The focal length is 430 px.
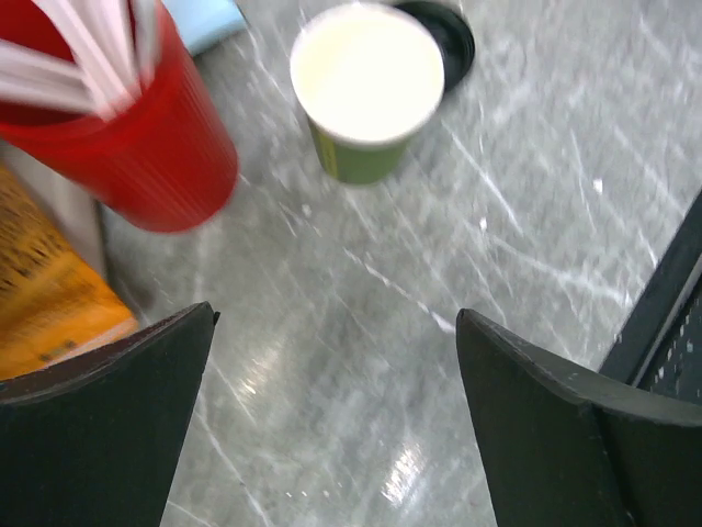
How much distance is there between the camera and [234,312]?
12.79 inches

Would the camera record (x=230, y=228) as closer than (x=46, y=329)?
No

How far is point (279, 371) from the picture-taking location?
31.7 cm

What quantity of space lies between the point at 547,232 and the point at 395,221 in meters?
0.125

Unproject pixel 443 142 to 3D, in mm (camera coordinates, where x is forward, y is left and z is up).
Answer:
(362, -79, 105)

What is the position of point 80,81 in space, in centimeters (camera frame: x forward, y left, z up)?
(24.5, 15.5, 10.7)

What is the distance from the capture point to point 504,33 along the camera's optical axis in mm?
388

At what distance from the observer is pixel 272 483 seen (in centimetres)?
30.0

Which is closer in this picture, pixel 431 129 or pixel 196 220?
pixel 196 220

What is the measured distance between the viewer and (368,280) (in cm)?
33.4

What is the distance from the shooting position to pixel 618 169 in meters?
0.362

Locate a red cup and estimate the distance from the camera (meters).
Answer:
(132, 143), 0.218 meters

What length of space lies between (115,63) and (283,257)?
165 millimetres

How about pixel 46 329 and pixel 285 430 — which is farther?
pixel 285 430

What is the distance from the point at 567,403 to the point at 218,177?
0.952ft

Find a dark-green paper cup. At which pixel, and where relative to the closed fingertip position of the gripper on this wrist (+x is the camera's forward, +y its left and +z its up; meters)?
(368,93), offset (0.102, -0.017, 0.119)

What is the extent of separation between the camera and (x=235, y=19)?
36.0 centimetres

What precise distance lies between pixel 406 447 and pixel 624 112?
1.116 feet

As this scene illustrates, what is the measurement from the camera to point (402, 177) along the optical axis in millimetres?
354
